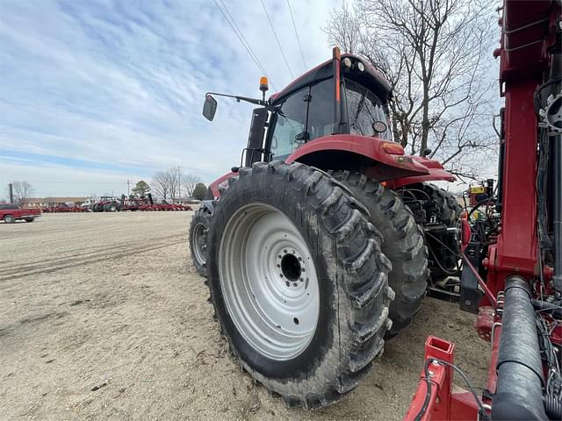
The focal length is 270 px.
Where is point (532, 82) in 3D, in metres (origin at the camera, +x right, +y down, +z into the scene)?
(1.51, -0.77, 1.60)

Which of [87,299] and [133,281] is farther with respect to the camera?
[133,281]

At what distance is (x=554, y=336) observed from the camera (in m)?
1.25

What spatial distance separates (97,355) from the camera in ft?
6.97

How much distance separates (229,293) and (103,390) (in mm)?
989

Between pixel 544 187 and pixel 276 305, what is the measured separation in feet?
6.06

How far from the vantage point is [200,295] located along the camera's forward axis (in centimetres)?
340

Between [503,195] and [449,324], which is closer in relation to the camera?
[503,195]

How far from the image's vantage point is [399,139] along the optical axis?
11.7 metres

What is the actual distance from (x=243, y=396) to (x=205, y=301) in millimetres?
1642

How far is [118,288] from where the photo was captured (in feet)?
12.2

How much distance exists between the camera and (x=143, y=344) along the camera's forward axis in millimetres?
2279

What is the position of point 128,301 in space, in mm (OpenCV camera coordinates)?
(-1838, 1097, 3217)

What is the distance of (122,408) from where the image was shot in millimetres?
1604

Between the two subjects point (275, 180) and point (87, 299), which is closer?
point (275, 180)

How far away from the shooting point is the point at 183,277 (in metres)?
4.15

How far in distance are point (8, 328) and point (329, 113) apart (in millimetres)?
3696

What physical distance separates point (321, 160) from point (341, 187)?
2.70 ft

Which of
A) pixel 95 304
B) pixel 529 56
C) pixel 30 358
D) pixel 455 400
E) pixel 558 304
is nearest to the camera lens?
pixel 455 400

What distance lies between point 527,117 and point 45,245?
10.3 metres

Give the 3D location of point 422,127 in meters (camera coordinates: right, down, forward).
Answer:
(5.85, -3.42, 11.00)

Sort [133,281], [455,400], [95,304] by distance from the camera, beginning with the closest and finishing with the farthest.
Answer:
[455,400], [95,304], [133,281]

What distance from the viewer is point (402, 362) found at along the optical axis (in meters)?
2.02
